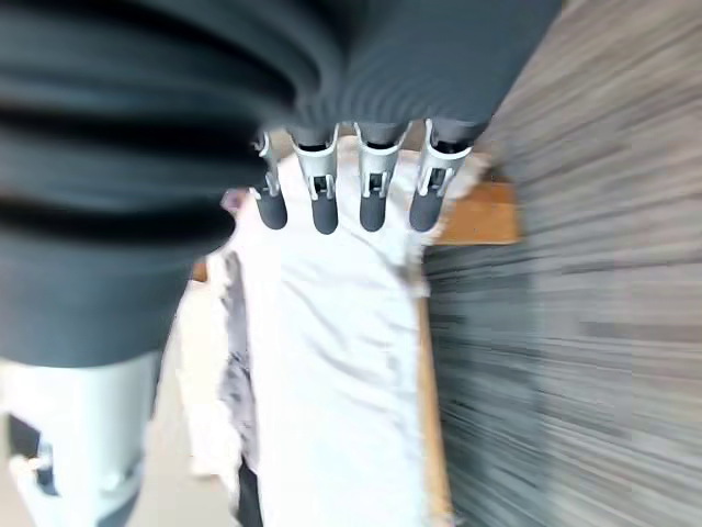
<question>What's the spatial distance between point (679,357) and point (498,363) in cm? No need to be exact.</question>
<answer>36cm</answer>
<question>What's the spatial distance between point (608,147) and point (194,156) in cm? No need to be exact.</question>
<answer>73cm</answer>
<question>What's the spatial distance between point (275,93) and point (517,71) in cm? No need to be exact.</question>
<answer>5cm</answer>
<question>Work out whether point (498,363) or point (82,254) is the more distant one.</question>
<answer>Point (498,363)</answer>
